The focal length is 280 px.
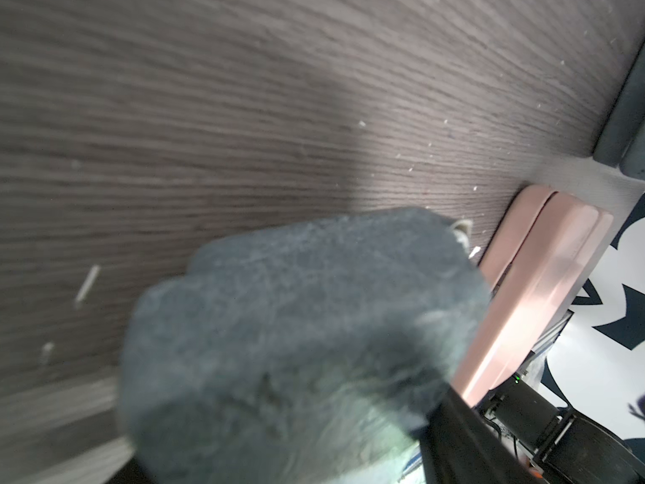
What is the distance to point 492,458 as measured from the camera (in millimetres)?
66

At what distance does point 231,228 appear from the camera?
7.1 centimetres

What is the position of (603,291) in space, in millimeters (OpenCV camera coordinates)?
(539, 88, 570)

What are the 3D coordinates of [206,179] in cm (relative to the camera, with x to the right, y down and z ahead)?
(-2.6, -1.3, 6.2)

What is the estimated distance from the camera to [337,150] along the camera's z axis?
7.9 centimetres

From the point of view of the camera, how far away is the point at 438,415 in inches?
3.38

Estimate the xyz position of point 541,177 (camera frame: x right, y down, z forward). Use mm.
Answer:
(135, -38, 180)

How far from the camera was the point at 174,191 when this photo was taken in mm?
59

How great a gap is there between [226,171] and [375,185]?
0.050 meters

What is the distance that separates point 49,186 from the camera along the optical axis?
0.154ft

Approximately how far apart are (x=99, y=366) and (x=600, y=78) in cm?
25.9

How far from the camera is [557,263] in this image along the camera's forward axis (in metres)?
0.167

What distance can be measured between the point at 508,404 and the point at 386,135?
1.435ft

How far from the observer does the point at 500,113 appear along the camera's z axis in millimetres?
117

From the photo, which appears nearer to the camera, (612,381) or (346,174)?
(346,174)

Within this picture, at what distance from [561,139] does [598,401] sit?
2.244 feet

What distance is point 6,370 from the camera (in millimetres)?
56

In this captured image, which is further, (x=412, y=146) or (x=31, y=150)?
(x=412, y=146)

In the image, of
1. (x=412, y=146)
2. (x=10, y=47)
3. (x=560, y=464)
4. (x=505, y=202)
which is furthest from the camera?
(x=560, y=464)

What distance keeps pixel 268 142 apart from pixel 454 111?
0.071m

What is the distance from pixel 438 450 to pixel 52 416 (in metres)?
0.097

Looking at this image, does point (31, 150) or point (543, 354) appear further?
point (543, 354)

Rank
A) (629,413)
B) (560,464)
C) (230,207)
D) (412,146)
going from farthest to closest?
(629,413), (560,464), (412,146), (230,207)
